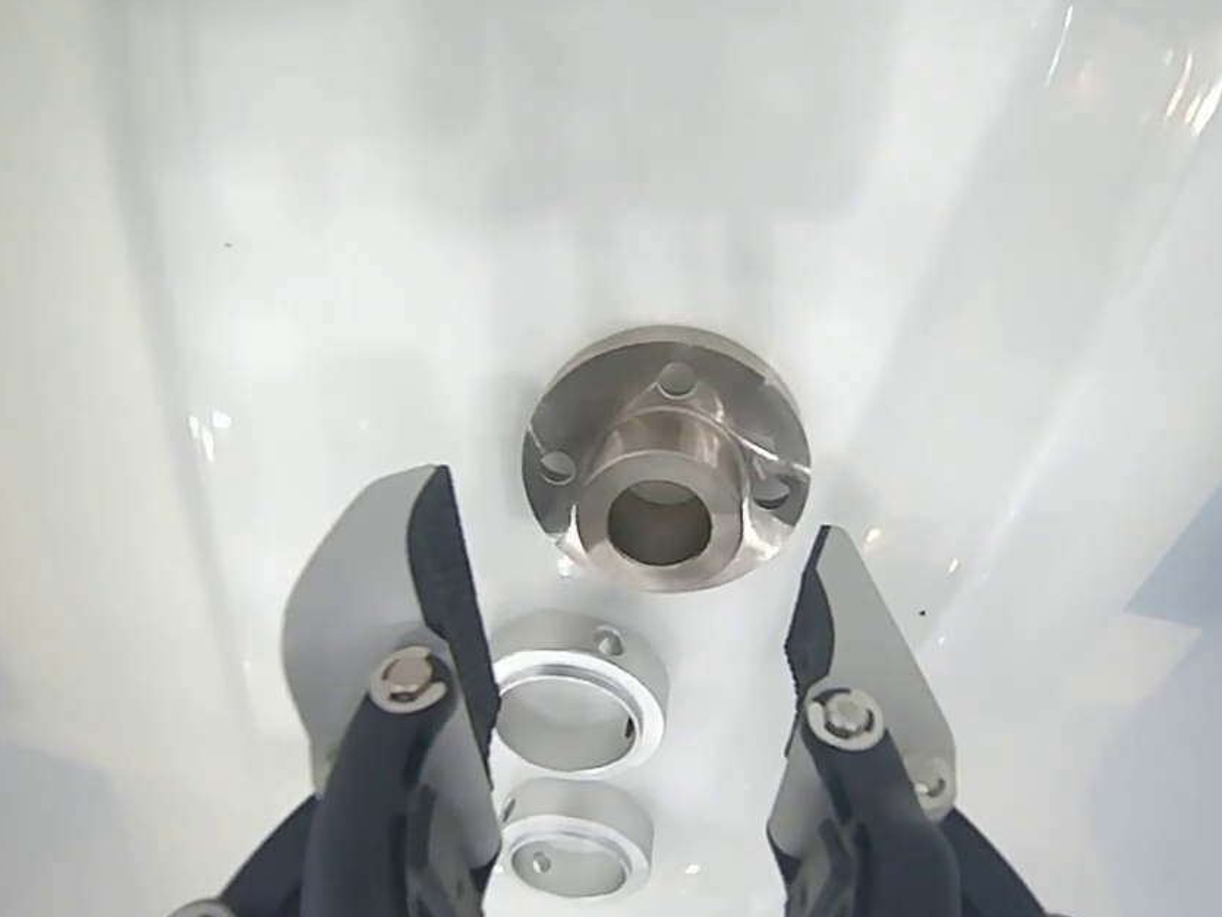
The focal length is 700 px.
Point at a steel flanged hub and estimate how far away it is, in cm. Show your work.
Position in the image: (665, 481)
Endpoints: (541, 395), (796, 522)
Size in the image = sqrt((796 - 541)**2 + (522 - 395)**2) = 285 px
Real size ~ 5.1 cm
Depth = focal length * real size / size in the image = 700 * 5.1 / 285 = 12.5 cm
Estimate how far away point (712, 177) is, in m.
0.112
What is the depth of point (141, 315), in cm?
13.7
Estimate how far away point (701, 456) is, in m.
0.116
